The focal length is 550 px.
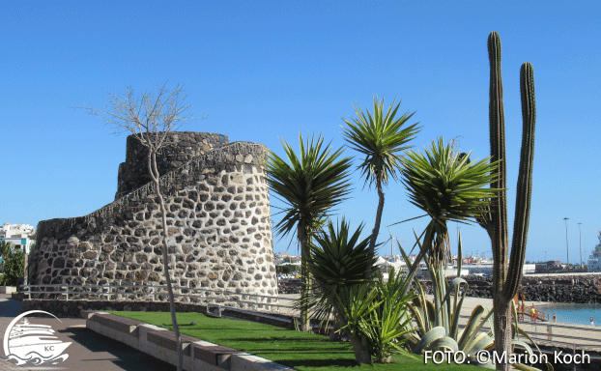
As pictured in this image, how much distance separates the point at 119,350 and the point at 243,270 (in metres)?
6.68

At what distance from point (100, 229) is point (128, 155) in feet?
11.9

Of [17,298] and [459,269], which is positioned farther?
[17,298]

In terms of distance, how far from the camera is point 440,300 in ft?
30.0

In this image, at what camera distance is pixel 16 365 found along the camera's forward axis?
855cm

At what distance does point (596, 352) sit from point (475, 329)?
198 centimetres

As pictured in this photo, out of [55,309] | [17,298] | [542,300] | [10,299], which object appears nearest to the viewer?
[55,309]

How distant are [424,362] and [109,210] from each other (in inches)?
470

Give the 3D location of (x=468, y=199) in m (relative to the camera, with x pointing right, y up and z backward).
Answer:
(2.18, -0.18, -7.18)

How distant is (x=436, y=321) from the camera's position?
912cm

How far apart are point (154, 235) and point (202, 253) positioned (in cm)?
153

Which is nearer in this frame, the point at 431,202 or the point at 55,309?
the point at 431,202

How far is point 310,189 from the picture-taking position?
26.5 ft

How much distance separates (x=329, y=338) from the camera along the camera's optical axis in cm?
895

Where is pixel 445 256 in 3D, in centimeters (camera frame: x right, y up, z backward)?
(194, -95, -734)

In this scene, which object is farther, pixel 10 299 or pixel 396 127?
pixel 10 299

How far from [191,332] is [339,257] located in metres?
3.69

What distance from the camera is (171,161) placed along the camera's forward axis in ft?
59.1

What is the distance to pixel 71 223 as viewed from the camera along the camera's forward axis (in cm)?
1650

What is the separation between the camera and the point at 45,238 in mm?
16922

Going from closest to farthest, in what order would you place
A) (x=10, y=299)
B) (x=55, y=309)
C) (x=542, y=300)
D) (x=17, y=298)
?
1. (x=55, y=309)
2. (x=17, y=298)
3. (x=10, y=299)
4. (x=542, y=300)

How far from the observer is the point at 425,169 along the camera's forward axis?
736 centimetres

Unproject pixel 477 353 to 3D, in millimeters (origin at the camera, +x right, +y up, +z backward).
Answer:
(2771, -2620, -8609)
